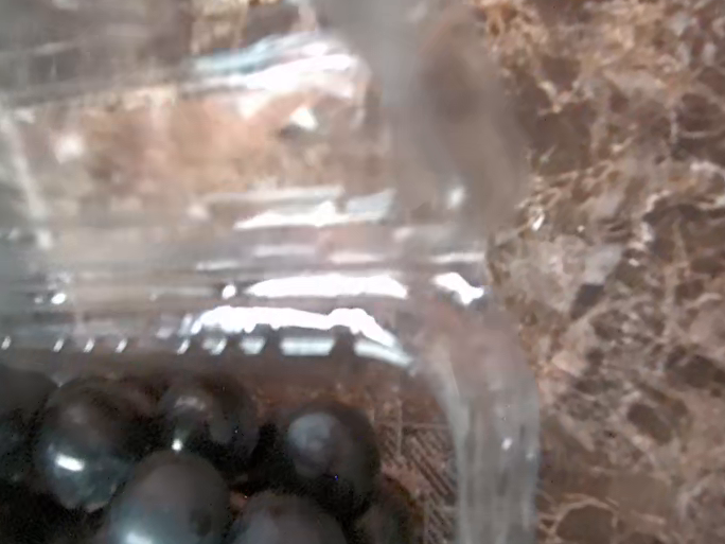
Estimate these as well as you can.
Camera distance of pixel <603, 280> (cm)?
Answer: 12.7 cm.
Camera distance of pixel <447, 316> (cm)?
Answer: 13.8 cm.
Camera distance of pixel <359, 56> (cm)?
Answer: 15.3 cm.
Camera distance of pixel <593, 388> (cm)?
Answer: 12.6 cm.
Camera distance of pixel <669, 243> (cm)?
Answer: 12.4 cm.
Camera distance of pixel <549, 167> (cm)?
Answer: 13.4 cm.
